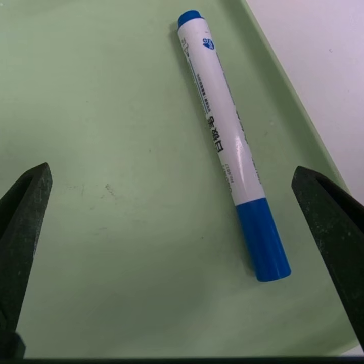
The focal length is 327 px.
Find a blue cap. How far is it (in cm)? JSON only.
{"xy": [263, 239], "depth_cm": 15.4}
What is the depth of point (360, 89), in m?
0.185
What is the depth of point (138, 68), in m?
0.184
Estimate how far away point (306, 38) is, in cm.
19.1
